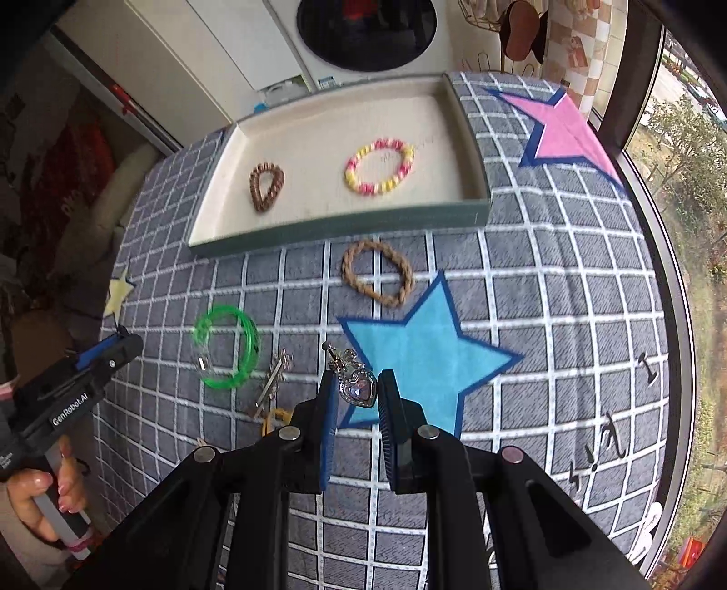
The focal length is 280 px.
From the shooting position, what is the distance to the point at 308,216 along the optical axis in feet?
0.823

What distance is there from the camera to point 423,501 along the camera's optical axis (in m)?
0.163

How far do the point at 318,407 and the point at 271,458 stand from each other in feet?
0.093

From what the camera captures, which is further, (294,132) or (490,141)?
(294,132)

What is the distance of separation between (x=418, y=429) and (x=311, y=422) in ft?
0.106

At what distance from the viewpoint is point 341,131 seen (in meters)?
0.275

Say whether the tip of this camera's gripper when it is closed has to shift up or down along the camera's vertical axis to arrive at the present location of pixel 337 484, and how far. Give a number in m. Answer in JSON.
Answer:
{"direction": "down", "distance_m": 0.096}

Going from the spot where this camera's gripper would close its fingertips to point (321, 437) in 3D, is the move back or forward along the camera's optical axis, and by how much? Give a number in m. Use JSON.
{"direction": "back", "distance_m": 0.056}

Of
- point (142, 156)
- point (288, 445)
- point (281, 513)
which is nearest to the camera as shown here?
point (281, 513)

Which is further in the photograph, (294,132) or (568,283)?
(294,132)

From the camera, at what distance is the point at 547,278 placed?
177mm

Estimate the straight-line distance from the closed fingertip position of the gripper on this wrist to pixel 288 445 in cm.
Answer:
6.4

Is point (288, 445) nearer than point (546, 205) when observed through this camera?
Yes

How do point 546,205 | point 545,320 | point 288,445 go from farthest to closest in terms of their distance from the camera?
point 546,205, point 545,320, point 288,445

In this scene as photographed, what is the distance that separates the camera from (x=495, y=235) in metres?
0.199

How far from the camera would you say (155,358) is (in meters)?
0.272

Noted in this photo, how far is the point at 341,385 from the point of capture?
0.133m

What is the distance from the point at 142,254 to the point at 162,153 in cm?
94.5

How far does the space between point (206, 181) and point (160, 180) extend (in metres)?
0.250

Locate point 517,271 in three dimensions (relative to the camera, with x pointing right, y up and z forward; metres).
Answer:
(0.123, 0.030, 0.187)

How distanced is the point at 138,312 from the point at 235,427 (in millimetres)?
241

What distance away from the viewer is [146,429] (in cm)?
25.2

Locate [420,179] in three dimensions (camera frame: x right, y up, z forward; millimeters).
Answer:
(58, 118, 228)

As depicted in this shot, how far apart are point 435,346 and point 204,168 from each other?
41.5 centimetres

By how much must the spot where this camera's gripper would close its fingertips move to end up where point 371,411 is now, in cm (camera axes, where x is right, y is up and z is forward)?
(1.0, -3.7, 6.3)

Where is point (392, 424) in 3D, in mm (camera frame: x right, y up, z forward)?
(11, -35, 79)

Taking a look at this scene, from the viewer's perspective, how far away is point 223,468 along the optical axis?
2.40 inches
